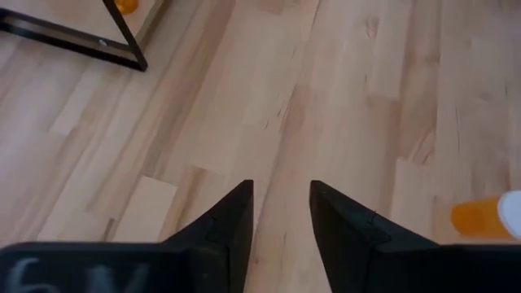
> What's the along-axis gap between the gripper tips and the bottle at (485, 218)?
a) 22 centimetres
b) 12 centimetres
b
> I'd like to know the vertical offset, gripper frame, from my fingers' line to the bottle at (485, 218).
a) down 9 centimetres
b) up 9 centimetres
a
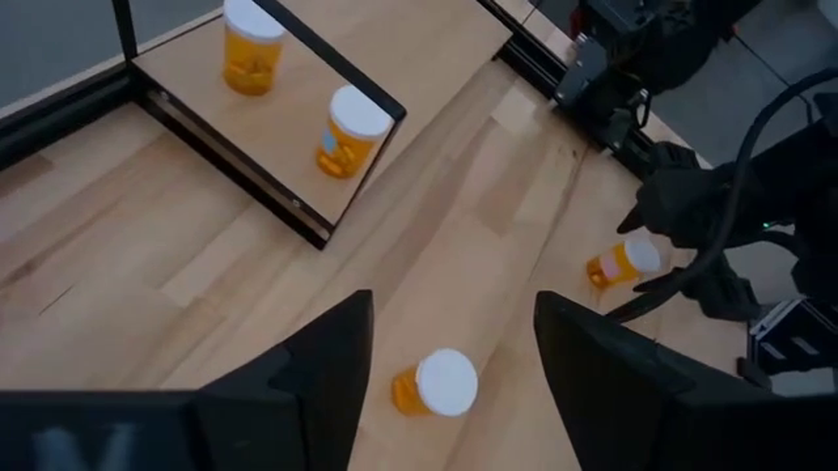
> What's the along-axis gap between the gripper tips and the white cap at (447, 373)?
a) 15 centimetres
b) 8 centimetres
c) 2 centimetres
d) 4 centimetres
a
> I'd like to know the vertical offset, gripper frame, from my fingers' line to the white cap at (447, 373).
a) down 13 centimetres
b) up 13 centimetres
a
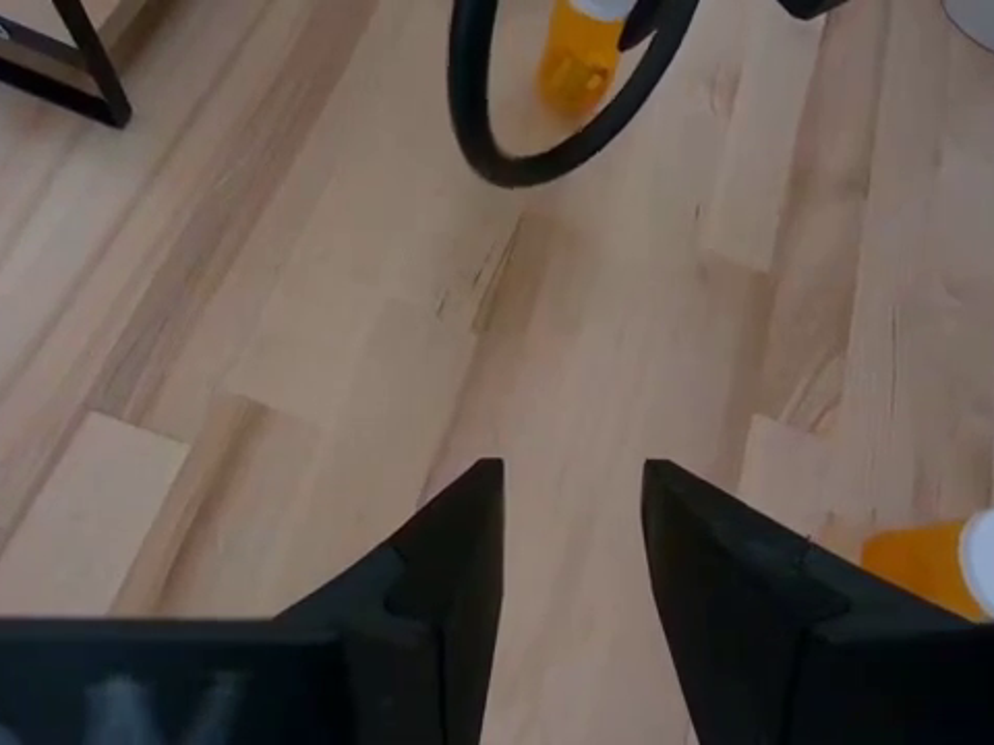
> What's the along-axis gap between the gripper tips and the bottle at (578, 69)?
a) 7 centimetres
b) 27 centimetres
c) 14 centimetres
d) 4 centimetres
b
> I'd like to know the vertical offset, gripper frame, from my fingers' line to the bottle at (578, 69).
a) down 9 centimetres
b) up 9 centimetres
b
